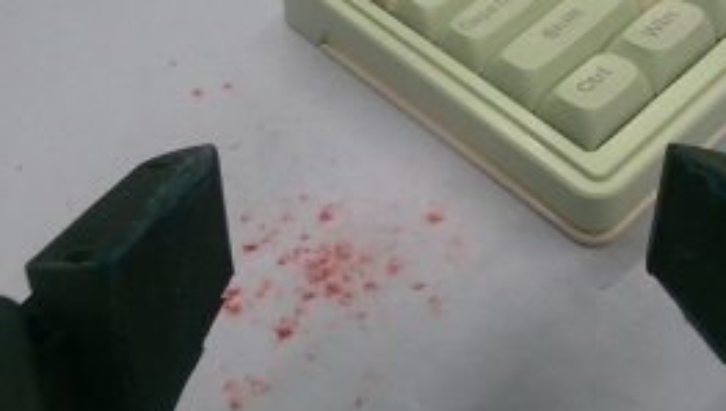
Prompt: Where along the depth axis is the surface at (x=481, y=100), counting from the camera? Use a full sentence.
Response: In camera coordinates, the surface at (x=481, y=100) has a depth of 6.0 in.

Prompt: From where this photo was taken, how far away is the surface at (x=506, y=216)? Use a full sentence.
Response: The distance from the camera to the surface at (x=506, y=216) is 6.2 in.

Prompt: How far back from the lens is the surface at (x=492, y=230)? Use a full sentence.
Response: In this image, the depth of the surface at (x=492, y=230) is roughly 6.2 in.

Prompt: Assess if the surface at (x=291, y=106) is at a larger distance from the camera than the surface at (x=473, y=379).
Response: yes

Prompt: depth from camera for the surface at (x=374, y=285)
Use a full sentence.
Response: The z-distance from the camera to the surface at (x=374, y=285) is 6.2 in.

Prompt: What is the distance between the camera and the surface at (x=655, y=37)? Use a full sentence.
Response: The distance between the camera and the surface at (x=655, y=37) comes out to 5.5 in.

